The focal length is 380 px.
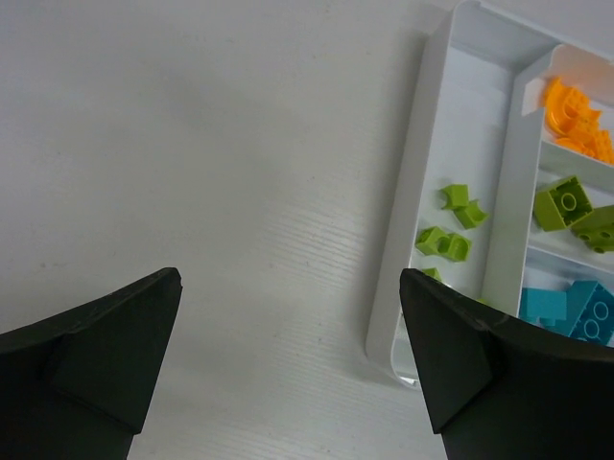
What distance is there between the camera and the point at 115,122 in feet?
0.79

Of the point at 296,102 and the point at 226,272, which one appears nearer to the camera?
the point at 226,272

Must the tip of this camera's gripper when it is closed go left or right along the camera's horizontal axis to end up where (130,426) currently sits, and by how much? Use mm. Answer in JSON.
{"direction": "left", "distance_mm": 45}

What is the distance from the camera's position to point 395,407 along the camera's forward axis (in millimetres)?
254

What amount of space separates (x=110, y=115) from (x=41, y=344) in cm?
20.9

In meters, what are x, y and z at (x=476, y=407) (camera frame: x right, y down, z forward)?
(0.038, 0.039, 0.085)

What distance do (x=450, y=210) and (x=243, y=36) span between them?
19.7 cm

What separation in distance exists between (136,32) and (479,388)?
0.939 ft

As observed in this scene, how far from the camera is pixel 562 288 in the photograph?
0.29 meters

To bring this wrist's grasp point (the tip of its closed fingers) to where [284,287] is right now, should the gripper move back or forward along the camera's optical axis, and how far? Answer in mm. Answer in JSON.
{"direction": "forward", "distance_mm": 100}

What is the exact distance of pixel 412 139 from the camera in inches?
10.65

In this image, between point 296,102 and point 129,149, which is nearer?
point 129,149

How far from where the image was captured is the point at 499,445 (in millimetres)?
78

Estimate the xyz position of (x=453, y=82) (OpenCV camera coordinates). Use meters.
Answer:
(0.115, -0.122, 0.297)

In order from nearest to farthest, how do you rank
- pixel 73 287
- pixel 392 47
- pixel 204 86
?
pixel 73 287 → pixel 204 86 → pixel 392 47

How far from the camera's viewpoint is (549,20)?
0.33 metres

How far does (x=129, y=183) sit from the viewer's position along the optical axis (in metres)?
0.24

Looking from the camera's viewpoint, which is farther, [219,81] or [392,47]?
[392,47]

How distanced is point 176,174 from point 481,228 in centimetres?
22.4

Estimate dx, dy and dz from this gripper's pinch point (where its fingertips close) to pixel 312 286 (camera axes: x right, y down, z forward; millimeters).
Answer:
(8, 18, 104)

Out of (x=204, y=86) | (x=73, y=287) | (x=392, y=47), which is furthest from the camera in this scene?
(x=392, y=47)

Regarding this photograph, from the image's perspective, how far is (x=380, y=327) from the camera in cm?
23.7

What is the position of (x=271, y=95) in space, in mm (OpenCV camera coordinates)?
(-26, -99, 265)

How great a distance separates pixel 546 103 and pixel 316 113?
7.59 inches

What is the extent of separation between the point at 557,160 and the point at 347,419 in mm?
247

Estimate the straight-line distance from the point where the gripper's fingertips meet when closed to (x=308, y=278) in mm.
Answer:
105

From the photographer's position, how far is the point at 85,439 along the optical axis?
85 mm
